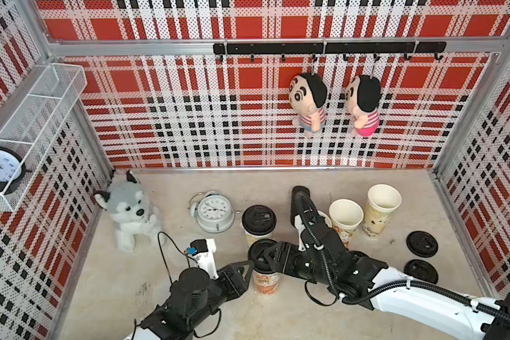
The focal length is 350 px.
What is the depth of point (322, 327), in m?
0.89
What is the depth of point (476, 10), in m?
0.87
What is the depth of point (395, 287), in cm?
55.5
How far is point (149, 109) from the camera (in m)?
1.09
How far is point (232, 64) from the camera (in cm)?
97.6
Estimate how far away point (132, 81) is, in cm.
100.8
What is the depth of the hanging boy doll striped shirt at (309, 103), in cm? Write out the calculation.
Physical size ≈ 16.7 cm
Edges: (309, 72), (309, 134)
Size in the image = 134 - 72 = 62 px
Depth = focal length * physical size / size in the image = 350 * 16.7 / 62 = 94.3 cm
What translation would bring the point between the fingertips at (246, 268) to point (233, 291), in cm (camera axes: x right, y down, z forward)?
-2.2, 3.0, -10.3
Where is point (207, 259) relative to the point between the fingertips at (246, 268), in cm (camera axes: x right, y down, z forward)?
-7.7, -3.5, -8.9
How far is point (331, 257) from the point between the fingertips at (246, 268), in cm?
26.2
